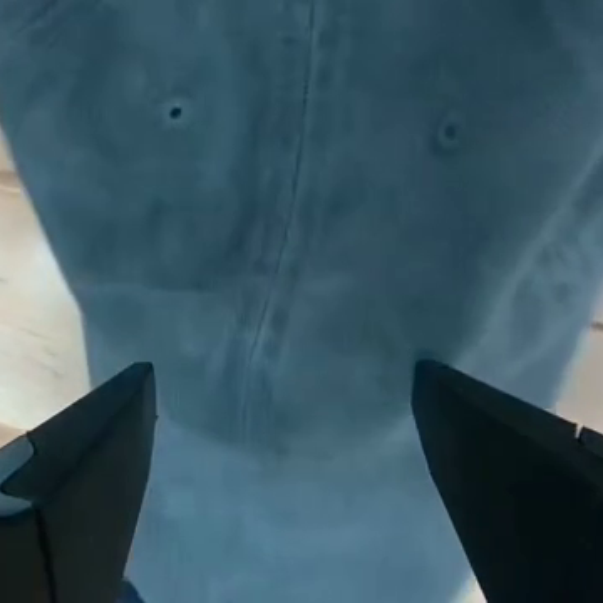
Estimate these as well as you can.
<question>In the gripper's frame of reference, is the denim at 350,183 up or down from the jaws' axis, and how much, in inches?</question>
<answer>1.5in up.</answer>
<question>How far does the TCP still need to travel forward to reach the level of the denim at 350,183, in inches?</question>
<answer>~1.3in.</answer>
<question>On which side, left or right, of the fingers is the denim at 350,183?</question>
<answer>Right.</answer>
